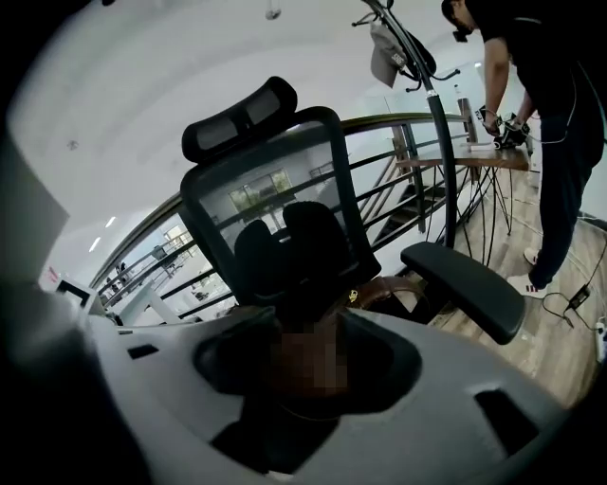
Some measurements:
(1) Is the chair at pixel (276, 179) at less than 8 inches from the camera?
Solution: No.
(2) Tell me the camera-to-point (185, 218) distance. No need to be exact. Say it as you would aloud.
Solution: Twenty-two inches.
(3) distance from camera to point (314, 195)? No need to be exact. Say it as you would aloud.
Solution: Fourteen inches.
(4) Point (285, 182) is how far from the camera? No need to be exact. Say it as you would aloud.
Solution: Fourteen inches.
